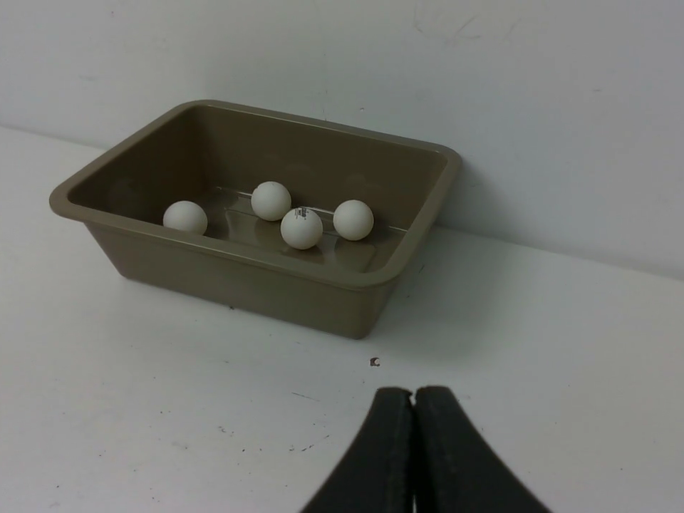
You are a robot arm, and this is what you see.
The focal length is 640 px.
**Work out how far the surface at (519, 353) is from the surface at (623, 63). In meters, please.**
0.251 m

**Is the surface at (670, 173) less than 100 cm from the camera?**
yes

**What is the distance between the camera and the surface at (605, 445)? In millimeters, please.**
454 mm

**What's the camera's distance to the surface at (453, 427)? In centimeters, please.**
9.6 cm

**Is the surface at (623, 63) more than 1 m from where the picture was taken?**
no

